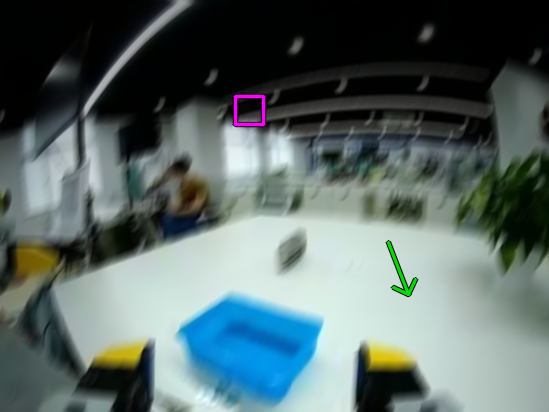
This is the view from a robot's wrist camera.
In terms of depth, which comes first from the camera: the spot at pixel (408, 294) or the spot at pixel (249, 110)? the spot at pixel (408, 294)
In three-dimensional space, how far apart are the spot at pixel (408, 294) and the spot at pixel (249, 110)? about 5679 millimeters
